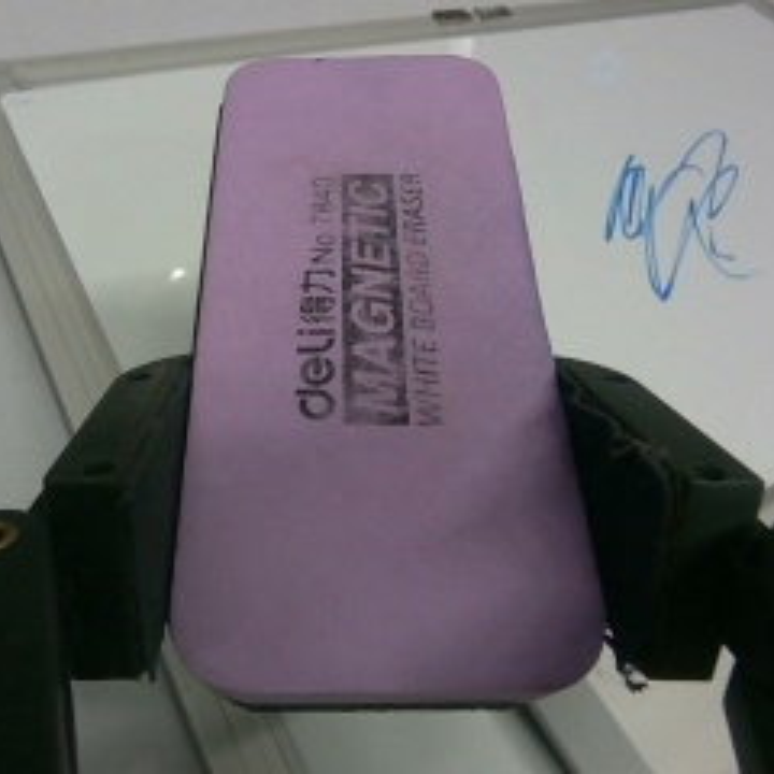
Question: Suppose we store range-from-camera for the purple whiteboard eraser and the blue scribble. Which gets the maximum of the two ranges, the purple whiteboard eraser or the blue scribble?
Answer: the blue scribble

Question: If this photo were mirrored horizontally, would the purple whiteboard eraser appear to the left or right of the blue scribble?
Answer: right

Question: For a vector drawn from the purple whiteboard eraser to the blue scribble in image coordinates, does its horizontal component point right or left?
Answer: right

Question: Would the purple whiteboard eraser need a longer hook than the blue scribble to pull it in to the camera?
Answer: no

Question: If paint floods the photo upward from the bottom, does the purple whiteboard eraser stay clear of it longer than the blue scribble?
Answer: no

